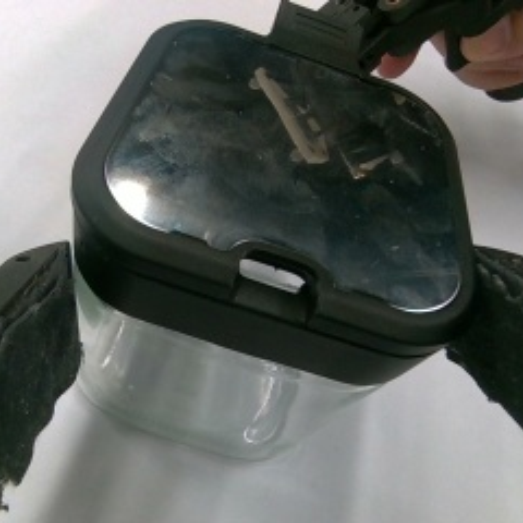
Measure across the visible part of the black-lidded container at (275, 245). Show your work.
Real size ≈ 6.7 cm
Edge pixels: (74, 185), (461, 327)
Size in pixels = √((461 - 74)² + (327 - 185)²) = 412 px
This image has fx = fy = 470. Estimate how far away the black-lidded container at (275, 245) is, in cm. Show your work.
Distance from the camera = focal length × real size / size in pixels = 470 × 6.7 / 412 = 7.6 cm
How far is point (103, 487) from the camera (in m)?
0.13
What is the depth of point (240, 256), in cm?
7.7
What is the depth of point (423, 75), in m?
0.31
